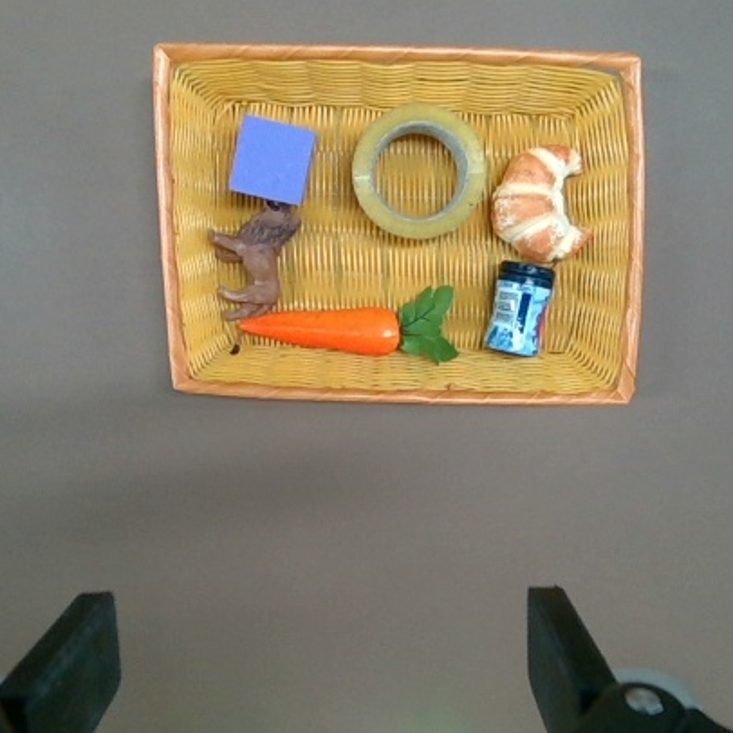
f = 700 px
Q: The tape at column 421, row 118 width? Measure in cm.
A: About 11.1 cm, judging by the image.
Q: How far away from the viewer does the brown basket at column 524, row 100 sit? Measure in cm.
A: That's 60.6 cm.
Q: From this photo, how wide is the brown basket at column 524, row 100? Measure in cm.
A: Close to 39.4 cm.
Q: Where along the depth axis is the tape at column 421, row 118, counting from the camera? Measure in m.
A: Close to 0.582 m.
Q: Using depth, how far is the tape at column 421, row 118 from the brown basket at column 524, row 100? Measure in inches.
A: roughly 3.8 in
